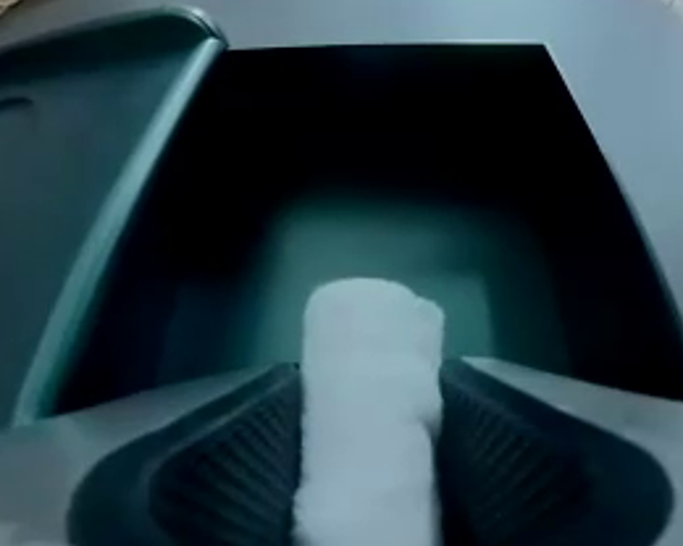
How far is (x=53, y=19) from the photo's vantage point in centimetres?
33.0

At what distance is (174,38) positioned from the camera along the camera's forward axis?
11.4 cm

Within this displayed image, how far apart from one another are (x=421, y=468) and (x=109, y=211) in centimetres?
10.3

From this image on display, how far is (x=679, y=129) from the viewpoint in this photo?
0.147 meters

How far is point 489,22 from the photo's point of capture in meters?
0.210

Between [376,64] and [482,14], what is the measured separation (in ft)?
0.527

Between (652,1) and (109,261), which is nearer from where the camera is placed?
(109,261)

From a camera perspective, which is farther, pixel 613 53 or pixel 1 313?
pixel 613 53

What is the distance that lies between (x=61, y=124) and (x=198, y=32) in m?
0.055

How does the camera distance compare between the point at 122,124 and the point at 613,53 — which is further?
the point at 613,53

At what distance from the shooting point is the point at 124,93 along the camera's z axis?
0.357 ft

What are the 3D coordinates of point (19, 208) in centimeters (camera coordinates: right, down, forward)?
(-8.8, -1.2, 9.2)

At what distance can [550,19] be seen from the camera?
0.672 feet

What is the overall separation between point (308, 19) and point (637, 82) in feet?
0.719

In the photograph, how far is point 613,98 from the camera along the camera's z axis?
0.534 ft

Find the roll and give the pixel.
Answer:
(369, 426)

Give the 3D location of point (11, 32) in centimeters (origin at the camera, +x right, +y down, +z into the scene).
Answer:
(-41.0, -26.0, 33.8)

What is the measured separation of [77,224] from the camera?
86 mm
